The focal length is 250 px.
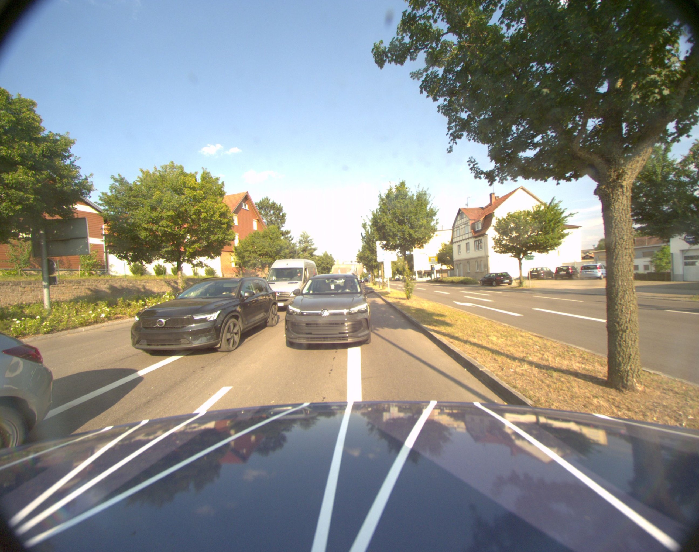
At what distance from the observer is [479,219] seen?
116 feet

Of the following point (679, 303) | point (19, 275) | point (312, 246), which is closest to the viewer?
point (679, 303)

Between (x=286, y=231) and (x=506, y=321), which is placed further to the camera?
(x=286, y=231)

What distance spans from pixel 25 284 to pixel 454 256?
47.4 m

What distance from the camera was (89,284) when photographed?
17.0 m

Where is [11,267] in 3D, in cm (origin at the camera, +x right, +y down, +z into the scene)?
(-2219, -71, 1603)

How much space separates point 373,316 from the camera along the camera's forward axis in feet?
32.5

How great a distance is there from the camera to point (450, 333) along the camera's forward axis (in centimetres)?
623

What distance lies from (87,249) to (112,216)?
660 centimetres

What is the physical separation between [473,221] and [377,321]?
111 ft

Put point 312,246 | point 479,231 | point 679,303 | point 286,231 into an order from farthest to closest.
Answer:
point 312,246 → point 286,231 → point 479,231 → point 679,303

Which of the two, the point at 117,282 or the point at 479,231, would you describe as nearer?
the point at 117,282

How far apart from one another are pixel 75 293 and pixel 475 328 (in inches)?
934

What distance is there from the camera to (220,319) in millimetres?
4973

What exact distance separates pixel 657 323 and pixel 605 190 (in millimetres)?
8062

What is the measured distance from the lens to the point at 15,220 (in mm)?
6954

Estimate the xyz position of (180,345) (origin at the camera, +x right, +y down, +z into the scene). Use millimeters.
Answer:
(-3093, 1203, 4440)

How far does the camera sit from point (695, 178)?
10.7 m

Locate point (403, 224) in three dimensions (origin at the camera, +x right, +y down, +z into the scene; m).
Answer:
(2.61, -2.70, 12.29)

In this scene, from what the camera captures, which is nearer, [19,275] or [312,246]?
[19,275]

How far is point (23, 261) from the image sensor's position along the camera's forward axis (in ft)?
52.0

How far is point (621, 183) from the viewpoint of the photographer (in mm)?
2408

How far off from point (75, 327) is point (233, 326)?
22.1ft
